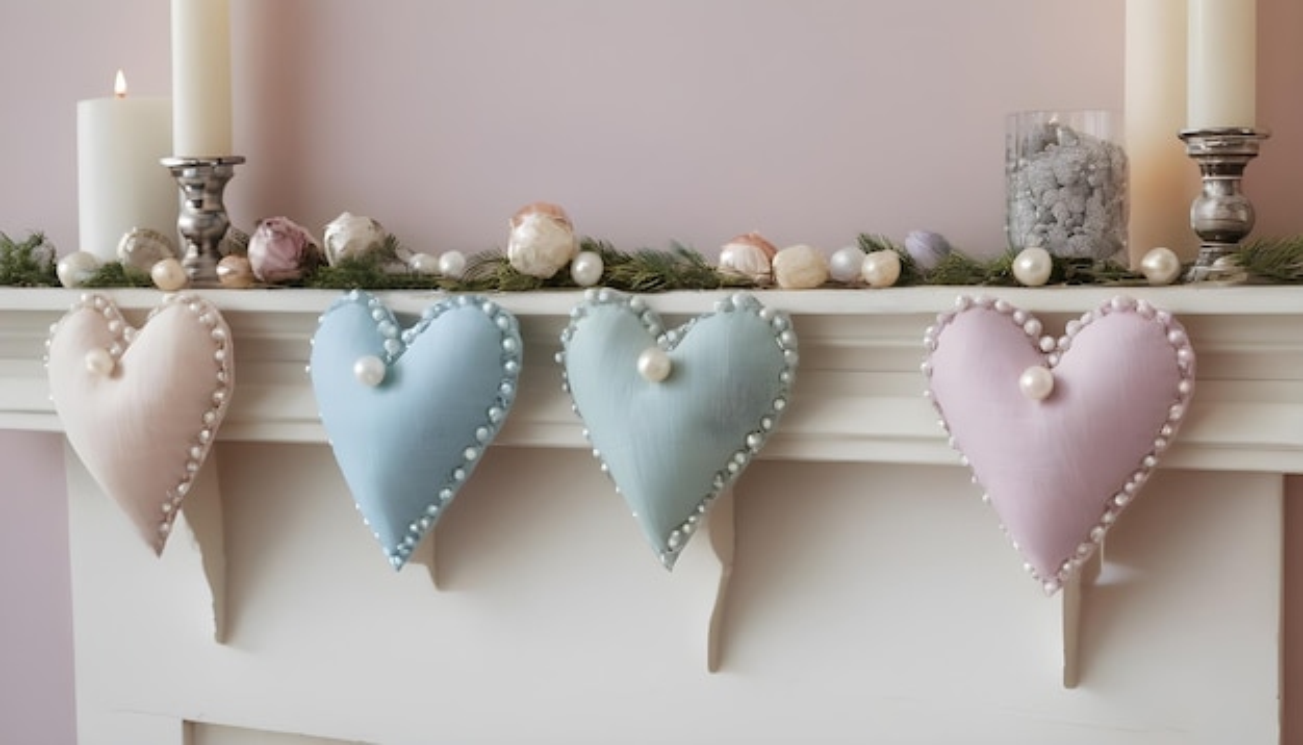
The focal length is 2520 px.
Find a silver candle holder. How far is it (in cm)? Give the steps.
Position in the image: (1220, 196)
Edge pixels: (1214, 279), (1227, 127)
Size in pixels = √((1227 - 1214)² + (279 - 127)²) = 153 px
Actual size ≈ 7.8 cm
Distance = focal length × actual size / size in pixels = 2520 × 7.8 / 153 = 128.5 cm
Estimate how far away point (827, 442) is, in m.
1.35
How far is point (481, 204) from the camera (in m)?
1.51
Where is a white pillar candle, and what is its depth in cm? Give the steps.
Position in the image: (123, 169)
Edge pixels: (115, 259), (121, 73)
Size in pixels = √((121 - 115)² + (259 - 73)²) = 186 px
Actual size ≈ 11.2 cm
Distance = focal length × actual size / size in pixels = 2520 × 11.2 / 186 = 151.7 cm
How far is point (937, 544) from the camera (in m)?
1.42
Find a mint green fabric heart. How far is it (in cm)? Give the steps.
Position in the image: (677, 400)
Edge pixels: (660, 560), (690, 321)
Size in pixels = √((690 - 660)² + (560 - 321)²) = 241 px
Actual size ≈ 12.9 cm
Distance = focal length × actual size / size in pixels = 2520 × 12.9 / 241 = 134.9 cm
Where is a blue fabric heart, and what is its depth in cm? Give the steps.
Position in the image: (413, 404)
Edge pixels: (390, 562), (436, 304)
Size in pixels = √((436 - 390)² + (562 - 304)²) = 262 px
Actual size ≈ 14.5 cm
Distance = focal length × actual size / size in pixels = 2520 × 14.5 / 262 = 139.5 cm
